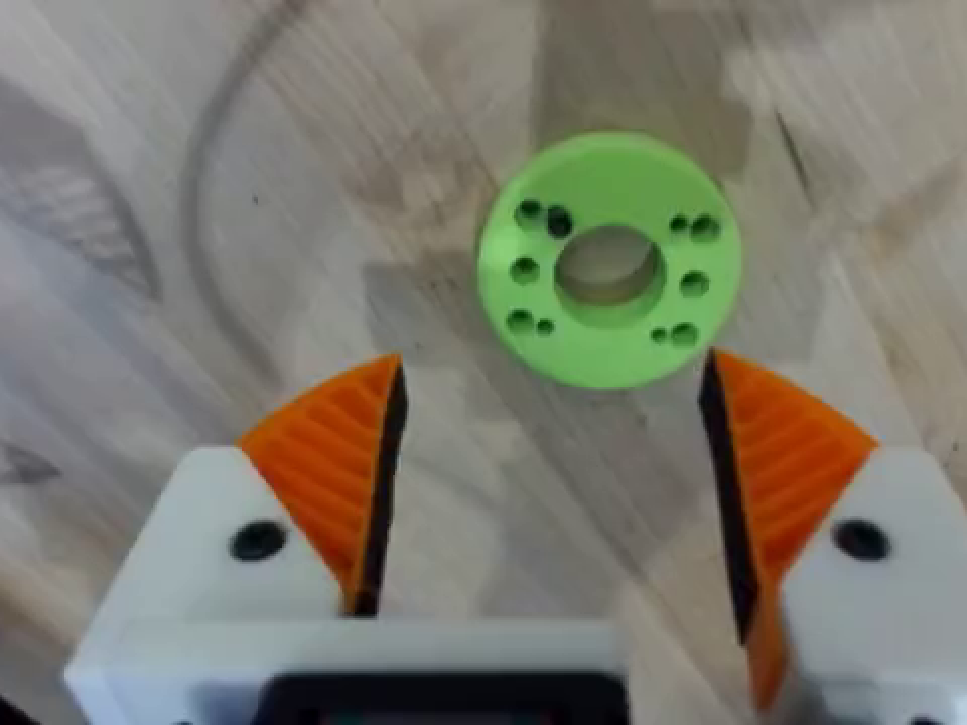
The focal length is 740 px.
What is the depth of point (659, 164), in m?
0.231
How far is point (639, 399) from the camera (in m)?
0.293
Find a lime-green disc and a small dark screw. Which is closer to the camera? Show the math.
Lime-green disc: pixel (609, 180), depth ≈ 23.2 cm
Small dark screw: pixel (861, 536), depth ≈ 13.8 cm
Comparison: 13.8 < 23.2
Closer to the camera: small dark screw
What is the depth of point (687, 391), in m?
0.291
